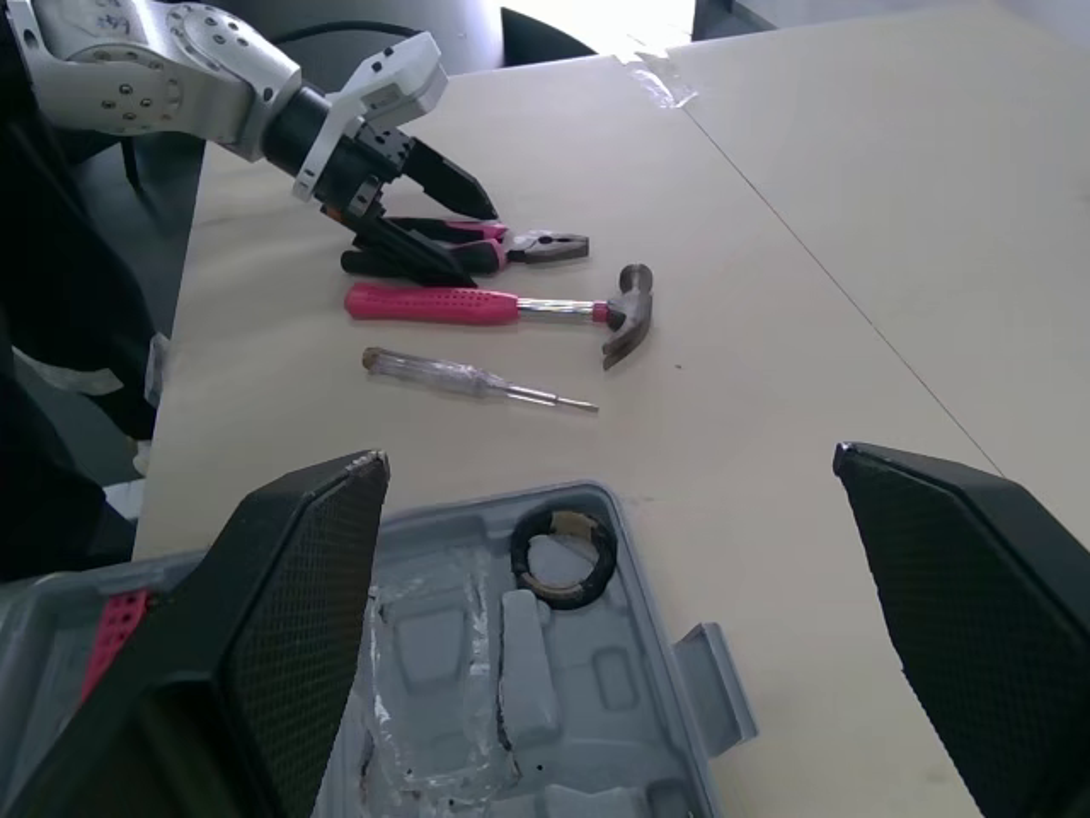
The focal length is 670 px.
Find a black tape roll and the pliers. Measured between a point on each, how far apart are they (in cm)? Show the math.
Black tape roll: pixel (550, 520), depth ~ 28.6 cm
Pliers: pixel (479, 246), depth ~ 41.5 cm
Offset across the image ~ 15.6 cm
Depth offset = 41.5 - 28.6 = 12.9 cm
Distance = sqrt(offset across the image**2 + depth offset**2) = sqrt(15.6**2 + 12.9**2) = 20.2 cm
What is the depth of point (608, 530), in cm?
28.4
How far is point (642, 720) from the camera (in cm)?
24.2
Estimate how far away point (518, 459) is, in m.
0.335
